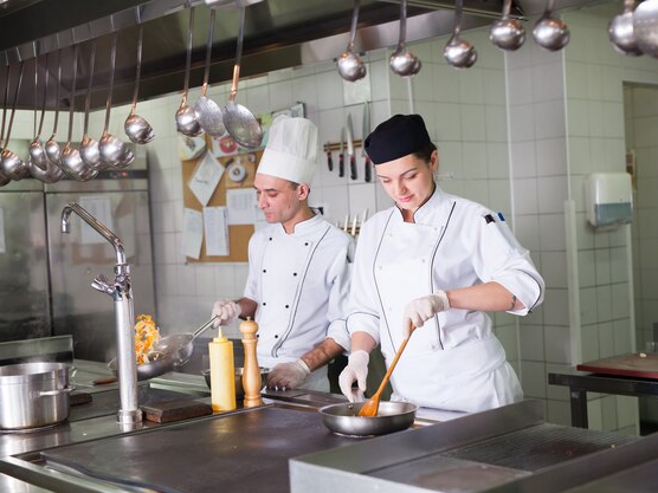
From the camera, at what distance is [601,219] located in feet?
17.5

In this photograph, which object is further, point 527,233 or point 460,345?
point 527,233

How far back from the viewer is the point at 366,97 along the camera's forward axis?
5040 millimetres

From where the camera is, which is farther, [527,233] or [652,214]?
[652,214]

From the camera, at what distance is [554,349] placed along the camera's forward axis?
544 centimetres

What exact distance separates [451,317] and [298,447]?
89 cm

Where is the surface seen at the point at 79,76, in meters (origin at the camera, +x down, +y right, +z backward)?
(-0.71, -1.04, -3.77)

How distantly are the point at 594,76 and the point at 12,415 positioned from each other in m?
4.18

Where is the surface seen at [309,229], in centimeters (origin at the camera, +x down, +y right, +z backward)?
(-7, -8, -359)

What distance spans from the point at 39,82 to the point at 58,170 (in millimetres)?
694

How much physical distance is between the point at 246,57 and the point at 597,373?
195 centimetres

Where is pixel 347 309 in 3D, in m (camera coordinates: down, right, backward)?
(0.23, 0.07, -3.35)

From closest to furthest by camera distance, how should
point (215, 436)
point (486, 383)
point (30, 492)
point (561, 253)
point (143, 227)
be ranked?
point (30, 492)
point (215, 436)
point (486, 383)
point (561, 253)
point (143, 227)

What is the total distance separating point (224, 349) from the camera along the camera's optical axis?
258 centimetres

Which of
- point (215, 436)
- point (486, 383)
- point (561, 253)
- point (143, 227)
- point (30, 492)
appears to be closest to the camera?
point (30, 492)

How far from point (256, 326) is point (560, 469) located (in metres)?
1.22

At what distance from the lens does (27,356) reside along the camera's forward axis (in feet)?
12.7

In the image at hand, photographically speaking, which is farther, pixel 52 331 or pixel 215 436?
pixel 52 331

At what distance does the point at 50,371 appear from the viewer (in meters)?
2.47

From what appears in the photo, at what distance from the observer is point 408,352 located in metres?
2.89

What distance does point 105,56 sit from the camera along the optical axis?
3514 mm

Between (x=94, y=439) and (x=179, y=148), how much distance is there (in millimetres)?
4165

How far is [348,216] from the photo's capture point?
17.0ft
